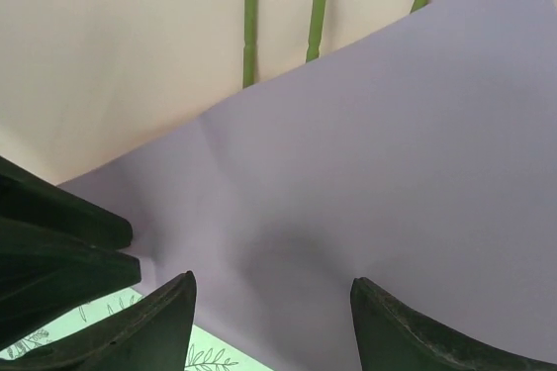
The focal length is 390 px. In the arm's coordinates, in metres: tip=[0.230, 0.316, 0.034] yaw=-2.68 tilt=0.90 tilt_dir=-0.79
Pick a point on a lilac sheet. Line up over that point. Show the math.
Lilac sheet: at (417, 160)
Where the gripper would land: (292, 278)
Offset right in the picture ≈ 0.051 m
Offset up in the picture ≈ 0.048 m
Picture right, in the arm's axes = (cos(yaw), sin(yaw)) = (cos(-2.68), sin(-2.68)) = (-0.895, -0.445)
Picture up, in the arm's axes = (-sin(yaw), cos(yaw)) = (0.445, -0.895)
Move = offset right * picture right + offset up * picture up = 0.051 * (-0.895, -0.445) + 0.048 * (0.445, -0.895) = (-0.024, -0.066) m
New position = tip + move = (0.230, 0.316) + (-0.024, -0.066) = (0.206, 0.250) m
Distance to move = sqrt((-0.024)^2 + (-0.066)^2) = 0.070 m
Lined up already (within 0.02 m)? 0.070 >= 0.02, so no
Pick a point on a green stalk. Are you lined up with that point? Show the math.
Green stalk: at (318, 15)
Where the gripper would land: (292, 278)
Offset right in the picture ≈ 0.012 m
Offset up in the picture ≈ 0.109 m
Picture right, in the arm's axes = (cos(yaw), sin(yaw)) = (cos(-2.68), sin(-2.68)) = (-0.895, -0.445)
Picture up, in the arm's axes = (-sin(yaw), cos(yaw)) = (0.445, -0.895)
Move = offset right * picture right + offset up * picture up = 0.012 * (-0.895, -0.445) + 0.109 * (0.445, -0.895) = (0.038, -0.103) m
New position = tip + move = (0.230, 0.316) + (0.038, -0.103) = (0.268, 0.213) m
Distance to move = sqrt(0.038^2 + (-0.103)^2) = 0.110 m
Lined up (within 0.02 m)? 0.110 >= 0.02, so no
